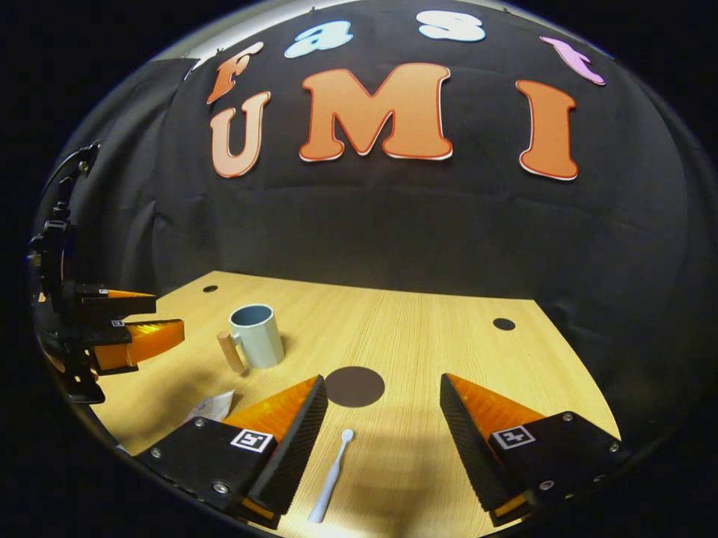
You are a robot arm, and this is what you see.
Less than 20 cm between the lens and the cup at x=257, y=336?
no
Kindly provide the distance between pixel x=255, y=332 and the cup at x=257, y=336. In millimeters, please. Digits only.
7
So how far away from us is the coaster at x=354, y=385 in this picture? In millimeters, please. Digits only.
289
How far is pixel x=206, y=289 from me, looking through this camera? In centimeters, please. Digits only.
64.3
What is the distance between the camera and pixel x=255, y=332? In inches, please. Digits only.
11.8
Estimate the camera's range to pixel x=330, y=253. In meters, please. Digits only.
0.623
